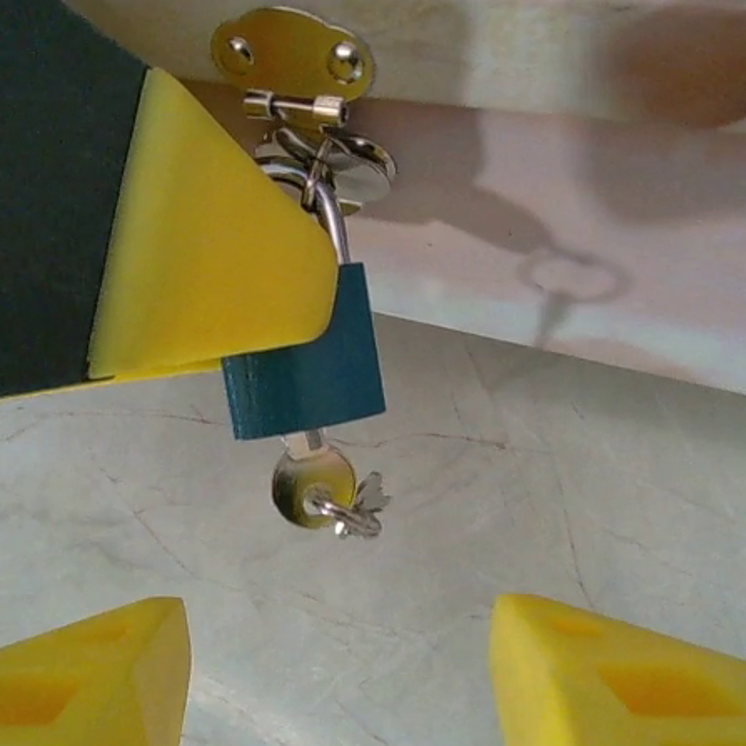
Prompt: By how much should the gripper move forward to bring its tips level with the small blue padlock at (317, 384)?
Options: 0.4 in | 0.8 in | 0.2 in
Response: 0.8 in

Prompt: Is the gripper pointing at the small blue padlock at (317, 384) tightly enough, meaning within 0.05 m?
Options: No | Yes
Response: Yes

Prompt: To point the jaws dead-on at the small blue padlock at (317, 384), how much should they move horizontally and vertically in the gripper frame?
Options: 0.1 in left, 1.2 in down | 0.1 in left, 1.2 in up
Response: 0.1 in left, 1.2 in up

